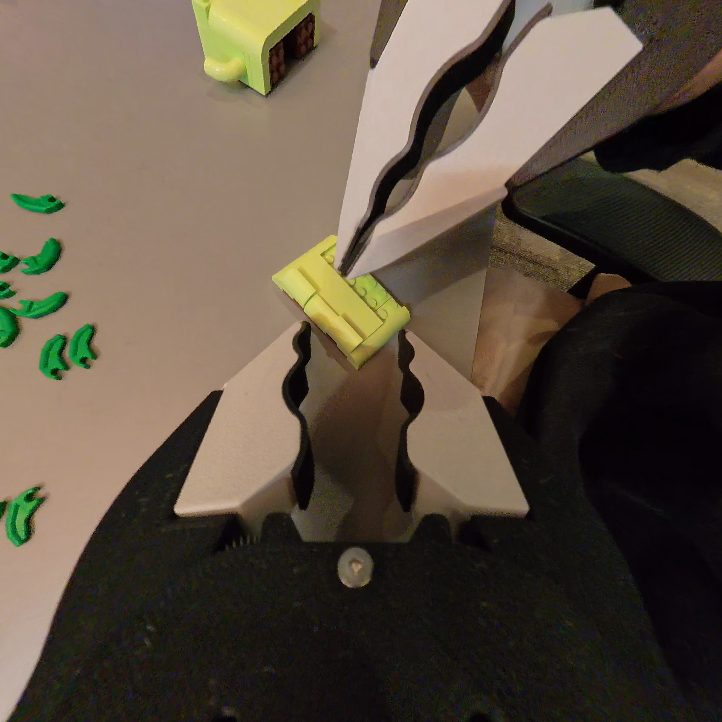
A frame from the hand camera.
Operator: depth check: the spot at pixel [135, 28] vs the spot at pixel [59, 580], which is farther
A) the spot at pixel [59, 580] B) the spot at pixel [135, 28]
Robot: B
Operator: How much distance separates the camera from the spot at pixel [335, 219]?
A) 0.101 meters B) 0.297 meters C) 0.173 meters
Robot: C
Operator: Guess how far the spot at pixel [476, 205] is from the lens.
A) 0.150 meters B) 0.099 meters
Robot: B
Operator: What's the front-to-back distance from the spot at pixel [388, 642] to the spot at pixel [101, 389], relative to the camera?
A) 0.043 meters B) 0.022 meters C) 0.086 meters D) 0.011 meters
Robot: C
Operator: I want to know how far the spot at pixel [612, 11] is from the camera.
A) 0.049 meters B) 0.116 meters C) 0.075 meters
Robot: C
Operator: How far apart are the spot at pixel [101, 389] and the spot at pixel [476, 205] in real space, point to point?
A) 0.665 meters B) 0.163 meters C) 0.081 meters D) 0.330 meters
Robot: B
